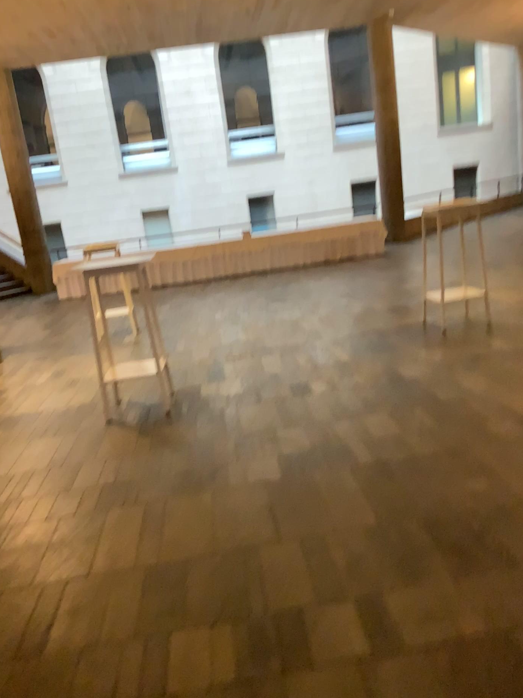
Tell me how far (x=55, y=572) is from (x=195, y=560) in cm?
64

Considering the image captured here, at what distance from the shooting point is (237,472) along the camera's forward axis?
349 centimetres

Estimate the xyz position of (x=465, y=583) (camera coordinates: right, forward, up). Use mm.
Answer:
(773, 2292, -889)

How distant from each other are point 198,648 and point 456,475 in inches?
63.6

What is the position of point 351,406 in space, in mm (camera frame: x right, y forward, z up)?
(634, 4244, -408)

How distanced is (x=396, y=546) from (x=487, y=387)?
2049 millimetres

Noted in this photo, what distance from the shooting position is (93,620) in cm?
236

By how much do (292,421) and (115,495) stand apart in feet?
4.28

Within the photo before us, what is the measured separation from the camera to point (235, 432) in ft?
13.4

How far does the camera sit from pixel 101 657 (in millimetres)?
2164

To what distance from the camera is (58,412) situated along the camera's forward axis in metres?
4.97

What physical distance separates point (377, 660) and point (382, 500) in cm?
103

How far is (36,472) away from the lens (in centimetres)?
385

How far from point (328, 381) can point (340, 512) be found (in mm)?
2009

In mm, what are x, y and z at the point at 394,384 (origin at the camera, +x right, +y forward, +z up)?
(1008, 4575, -268)

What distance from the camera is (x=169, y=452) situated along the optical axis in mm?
3905

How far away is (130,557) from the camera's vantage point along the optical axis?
2.76 metres

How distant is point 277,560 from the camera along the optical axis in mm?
2598
